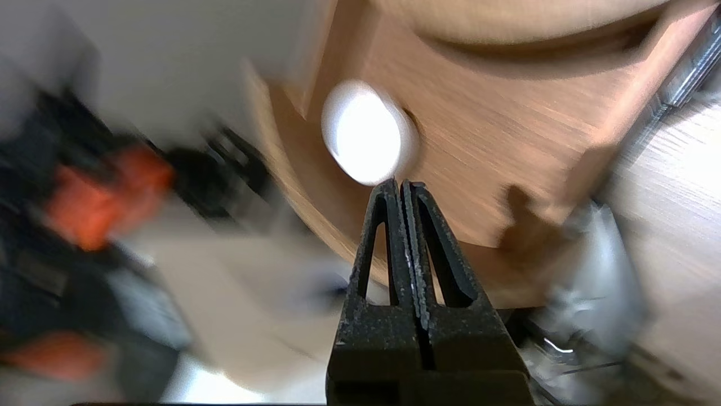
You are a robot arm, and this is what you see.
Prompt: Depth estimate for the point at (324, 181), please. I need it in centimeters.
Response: approximately 37.5 centimeters

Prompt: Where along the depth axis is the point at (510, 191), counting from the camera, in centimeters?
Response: approximately 32.2 centimeters

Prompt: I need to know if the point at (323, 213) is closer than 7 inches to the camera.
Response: no

